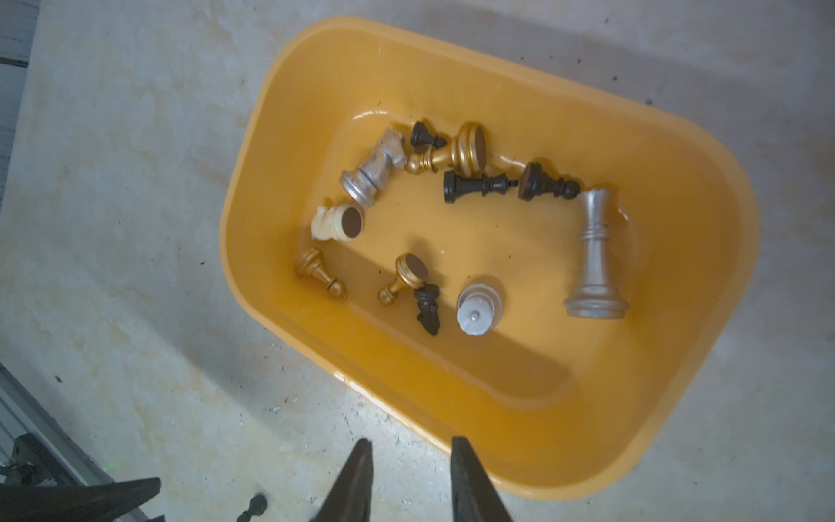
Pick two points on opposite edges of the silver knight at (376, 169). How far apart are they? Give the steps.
Actual size ≈ 4.7 cm
Opposite edges: (351, 196), (402, 144)
Apparent size = √((402 - 351)² + (196 - 144)²) = 73 px
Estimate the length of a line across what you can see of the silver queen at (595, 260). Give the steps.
Actual size ≈ 6.6 cm
Opposite edges: (595, 188), (595, 318)
Apparent size = 318 - 188 = 130 px
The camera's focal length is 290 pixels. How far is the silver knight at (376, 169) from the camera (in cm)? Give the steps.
Distance = focal length · actual size / apparent size = 290 · 4.7 / 73 = 18.7 cm
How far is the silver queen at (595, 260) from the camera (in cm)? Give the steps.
Distance = focal length · actual size / apparent size = 290 · 6.6 / 130 = 14.7 cm
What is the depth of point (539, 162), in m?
0.176
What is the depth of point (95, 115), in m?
0.311
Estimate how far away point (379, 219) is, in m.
0.218
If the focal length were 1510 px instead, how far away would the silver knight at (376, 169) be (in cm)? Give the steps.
Distance = focal length · actual size / apparent size = 1510 · 4.7 / 73 = 97.2 cm
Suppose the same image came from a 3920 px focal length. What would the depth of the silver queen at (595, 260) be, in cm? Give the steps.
Distance = focal length · actual size / apparent size = 3920 · 6.6 / 130 = 199.0 cm
